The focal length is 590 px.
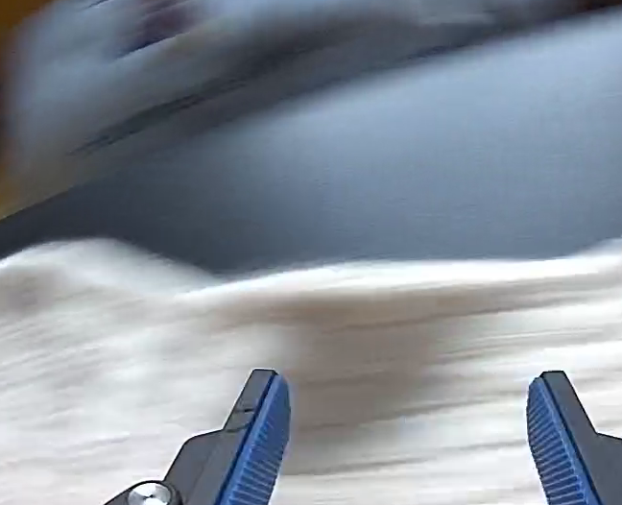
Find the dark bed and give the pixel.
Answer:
(503, 131)

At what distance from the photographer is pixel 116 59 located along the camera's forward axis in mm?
554

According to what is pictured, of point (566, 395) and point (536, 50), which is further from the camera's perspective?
point (536, 50)

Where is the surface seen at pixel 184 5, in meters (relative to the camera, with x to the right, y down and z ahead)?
(-0.133, -0.242, 0.545)

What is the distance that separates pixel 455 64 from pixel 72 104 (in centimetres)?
43.6

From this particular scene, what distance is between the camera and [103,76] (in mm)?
555

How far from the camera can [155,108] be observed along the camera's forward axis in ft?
1.779

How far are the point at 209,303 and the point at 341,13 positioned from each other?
1.254 feet

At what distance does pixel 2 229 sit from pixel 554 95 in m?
0.309

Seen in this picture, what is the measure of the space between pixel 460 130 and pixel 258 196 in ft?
0.303

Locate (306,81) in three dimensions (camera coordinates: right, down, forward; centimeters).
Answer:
(-0.6, -15.5, 52.3)

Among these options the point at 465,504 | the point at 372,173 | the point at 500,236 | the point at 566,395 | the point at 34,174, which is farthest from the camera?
the point at 34,174

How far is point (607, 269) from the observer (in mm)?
186

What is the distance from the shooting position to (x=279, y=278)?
223mm

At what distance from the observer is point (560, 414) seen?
0.095m

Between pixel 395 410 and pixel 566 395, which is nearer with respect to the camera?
pixel 566 395

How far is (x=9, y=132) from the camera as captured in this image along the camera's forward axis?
1.983 feet

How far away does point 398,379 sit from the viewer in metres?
0.188
